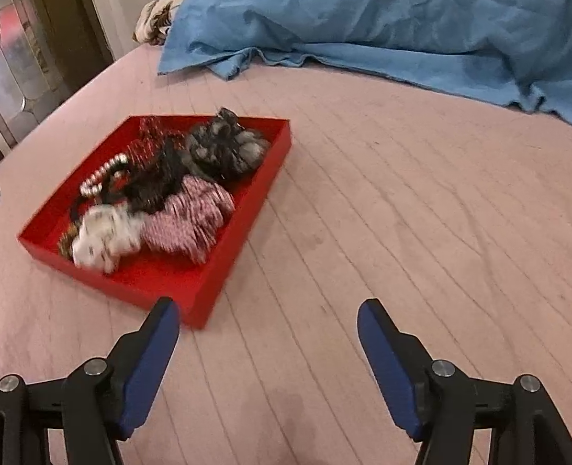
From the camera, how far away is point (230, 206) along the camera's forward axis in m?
0.272

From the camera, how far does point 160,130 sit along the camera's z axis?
0.354m

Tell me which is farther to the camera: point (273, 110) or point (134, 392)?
point (273, 110)

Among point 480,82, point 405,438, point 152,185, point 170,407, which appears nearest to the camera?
point 405,438

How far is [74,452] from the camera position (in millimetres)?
43

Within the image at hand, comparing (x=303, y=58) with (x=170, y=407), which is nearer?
(x=170, y=407)

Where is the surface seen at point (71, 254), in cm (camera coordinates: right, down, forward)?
(-20.9, 2.4, 26.4)

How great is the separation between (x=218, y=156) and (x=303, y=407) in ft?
0.730

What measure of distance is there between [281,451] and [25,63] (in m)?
1.218

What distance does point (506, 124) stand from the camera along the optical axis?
0.356 m

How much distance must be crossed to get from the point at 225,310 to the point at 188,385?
0.211 ft

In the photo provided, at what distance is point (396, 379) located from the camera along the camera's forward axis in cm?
7.9

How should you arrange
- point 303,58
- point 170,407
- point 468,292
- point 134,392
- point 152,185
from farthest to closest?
point 303,58 > point 152,185 > point 468,292 > point 170,407 > point 134,392

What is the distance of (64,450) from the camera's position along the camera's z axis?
0.523 ft

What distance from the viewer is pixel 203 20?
536 millimetres

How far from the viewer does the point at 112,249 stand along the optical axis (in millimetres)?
241

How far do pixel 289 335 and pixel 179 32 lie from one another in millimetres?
651

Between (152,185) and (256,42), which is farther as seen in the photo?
(256,42)

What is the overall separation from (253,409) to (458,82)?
0.523m

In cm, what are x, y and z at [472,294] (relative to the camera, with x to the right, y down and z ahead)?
(14.8, 5.0, 22.1)

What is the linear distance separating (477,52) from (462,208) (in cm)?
34.2

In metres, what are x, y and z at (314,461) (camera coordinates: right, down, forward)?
(0.019, 0.137, 0.157)

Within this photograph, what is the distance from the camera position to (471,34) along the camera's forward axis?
15.10 inches
